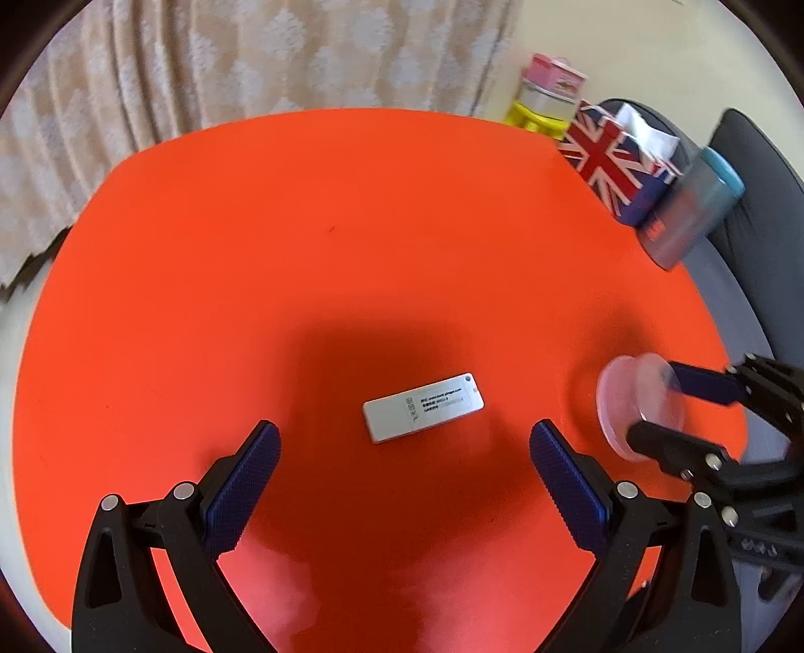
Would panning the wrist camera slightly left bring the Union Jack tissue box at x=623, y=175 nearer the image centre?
no
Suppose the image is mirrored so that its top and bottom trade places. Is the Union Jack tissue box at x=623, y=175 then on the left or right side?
right
